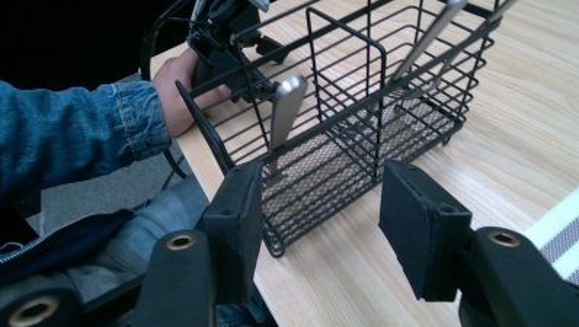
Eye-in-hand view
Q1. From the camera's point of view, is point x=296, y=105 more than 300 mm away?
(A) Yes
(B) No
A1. (B) No

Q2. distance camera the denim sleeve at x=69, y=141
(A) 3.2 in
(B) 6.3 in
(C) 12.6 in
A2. (C) 12.6 in

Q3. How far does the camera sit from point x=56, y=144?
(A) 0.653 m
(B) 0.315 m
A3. (B) 0.315 m

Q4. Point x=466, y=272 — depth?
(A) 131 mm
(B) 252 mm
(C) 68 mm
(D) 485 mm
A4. (C) 68 mm

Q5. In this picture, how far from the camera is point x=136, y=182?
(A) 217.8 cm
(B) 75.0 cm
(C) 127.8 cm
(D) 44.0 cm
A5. (C) 127.8 cm

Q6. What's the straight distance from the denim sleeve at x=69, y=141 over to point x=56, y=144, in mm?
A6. 11 mm.

